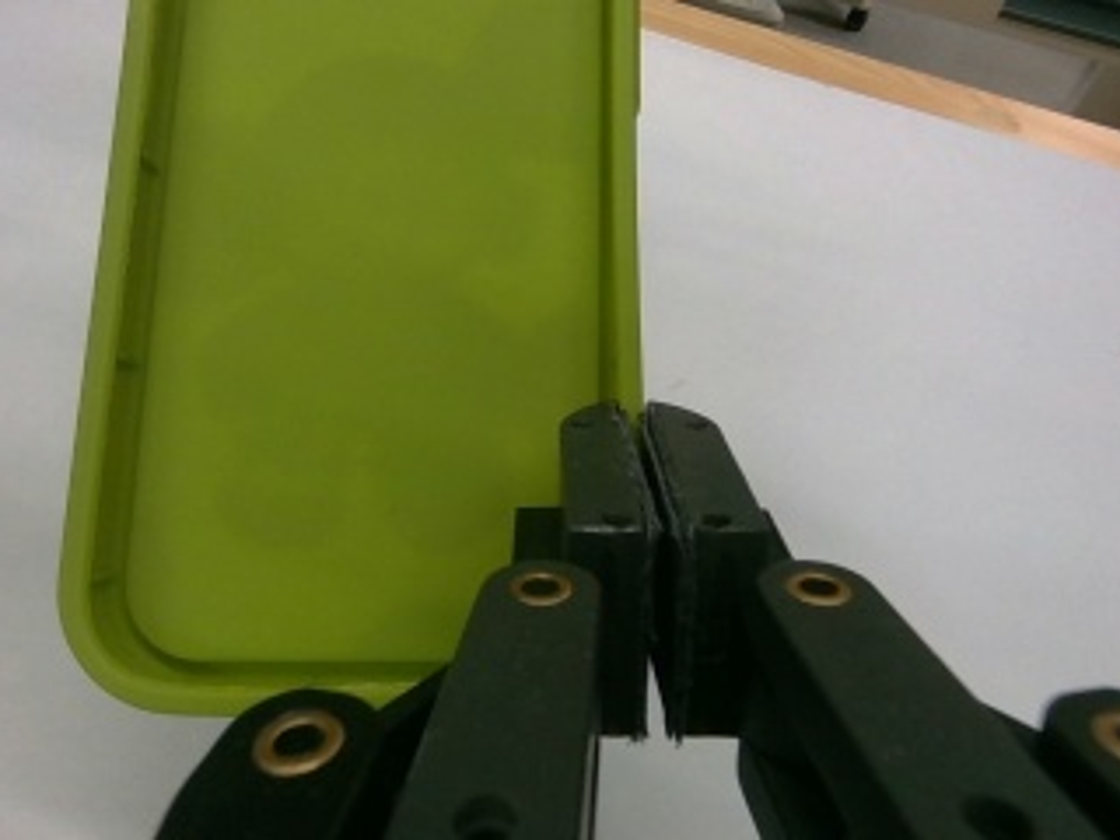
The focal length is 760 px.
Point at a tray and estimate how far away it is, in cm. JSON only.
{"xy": [369, 299], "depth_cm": 10.6}
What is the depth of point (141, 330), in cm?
10.3
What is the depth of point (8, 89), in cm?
28.2
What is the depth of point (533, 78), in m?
0.112
